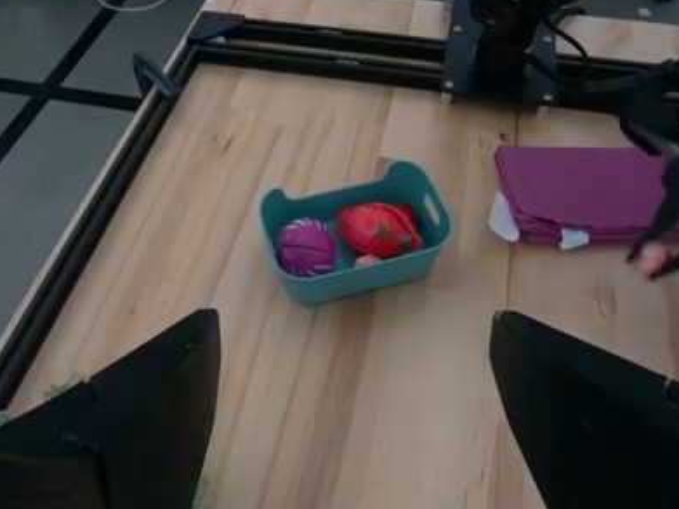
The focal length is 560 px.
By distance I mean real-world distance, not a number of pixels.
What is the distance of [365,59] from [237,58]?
15.7 centimetres

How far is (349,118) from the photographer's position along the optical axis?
63.1 cm

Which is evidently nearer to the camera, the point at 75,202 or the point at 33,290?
the point at 33,290

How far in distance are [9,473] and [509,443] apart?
1.429 ft

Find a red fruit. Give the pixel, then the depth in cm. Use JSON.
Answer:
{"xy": [379, 230], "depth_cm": 48.9}

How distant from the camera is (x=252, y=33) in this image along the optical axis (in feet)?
2.295

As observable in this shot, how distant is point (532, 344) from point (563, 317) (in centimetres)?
43.5

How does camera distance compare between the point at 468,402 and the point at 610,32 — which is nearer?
the point at 468,402

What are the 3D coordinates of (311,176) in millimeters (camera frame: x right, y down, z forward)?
(-30, -81, 582)

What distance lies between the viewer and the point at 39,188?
1.645m

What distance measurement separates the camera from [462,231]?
0.543 m

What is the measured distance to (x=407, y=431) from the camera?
435 millimetres

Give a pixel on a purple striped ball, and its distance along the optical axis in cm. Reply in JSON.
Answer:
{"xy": [306, 245], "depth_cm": 47.8}

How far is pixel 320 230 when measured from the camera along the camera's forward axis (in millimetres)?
486

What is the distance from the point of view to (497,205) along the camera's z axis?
0.539 m

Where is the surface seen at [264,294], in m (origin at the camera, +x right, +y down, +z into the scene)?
(-0.068, 0.035, 0.499)

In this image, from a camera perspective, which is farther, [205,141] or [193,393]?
[205,141]

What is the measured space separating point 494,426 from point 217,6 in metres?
0.632

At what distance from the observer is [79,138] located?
1768 mm
